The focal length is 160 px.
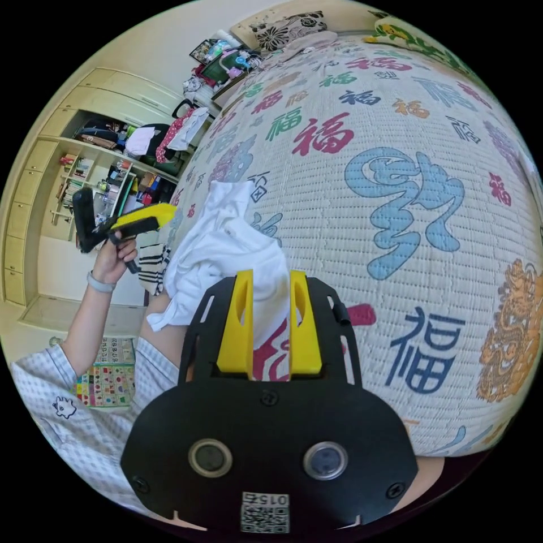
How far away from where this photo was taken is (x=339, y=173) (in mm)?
172

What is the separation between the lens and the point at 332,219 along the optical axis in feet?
0.566

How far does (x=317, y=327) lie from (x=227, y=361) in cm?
4.6

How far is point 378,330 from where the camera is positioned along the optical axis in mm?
131

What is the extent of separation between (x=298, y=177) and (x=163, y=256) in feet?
1.629

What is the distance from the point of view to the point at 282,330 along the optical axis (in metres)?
0.196

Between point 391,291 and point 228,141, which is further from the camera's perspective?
point 228,141

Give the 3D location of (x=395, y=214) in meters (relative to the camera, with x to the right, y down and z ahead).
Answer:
(0.128, -0.065, 0.131)

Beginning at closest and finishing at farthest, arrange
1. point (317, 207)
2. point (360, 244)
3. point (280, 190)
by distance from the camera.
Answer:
point (360, 244) → point (317, 207) → point (280, 190)

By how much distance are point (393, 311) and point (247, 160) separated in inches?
14.72

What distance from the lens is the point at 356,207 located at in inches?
6.19

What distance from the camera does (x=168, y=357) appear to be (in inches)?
12.81

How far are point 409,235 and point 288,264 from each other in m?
0.143

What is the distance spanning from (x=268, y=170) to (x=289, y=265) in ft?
0.600

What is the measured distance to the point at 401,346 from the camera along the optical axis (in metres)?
0.114

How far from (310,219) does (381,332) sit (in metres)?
0.152

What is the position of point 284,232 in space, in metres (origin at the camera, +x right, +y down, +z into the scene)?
(0.015, -0.057, 0.208)

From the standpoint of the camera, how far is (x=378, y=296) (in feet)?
0.445

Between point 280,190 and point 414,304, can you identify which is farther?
point 280,190

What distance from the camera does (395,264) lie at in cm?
12.9

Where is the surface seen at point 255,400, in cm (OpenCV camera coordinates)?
(-0.6, 4.2, 4.4)

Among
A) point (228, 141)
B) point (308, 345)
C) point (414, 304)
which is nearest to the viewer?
point (308, 345)
